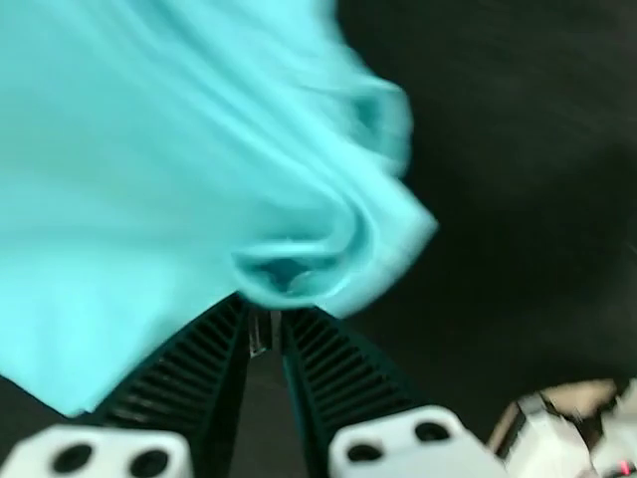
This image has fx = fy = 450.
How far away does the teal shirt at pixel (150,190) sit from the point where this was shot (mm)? 142 mm
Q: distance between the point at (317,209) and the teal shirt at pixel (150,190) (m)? 0.052 m
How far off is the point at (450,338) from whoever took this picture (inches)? 6.8 in
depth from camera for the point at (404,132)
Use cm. 13.6 cm
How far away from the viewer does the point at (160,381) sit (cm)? 9.0 cm
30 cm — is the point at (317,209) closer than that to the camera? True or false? true
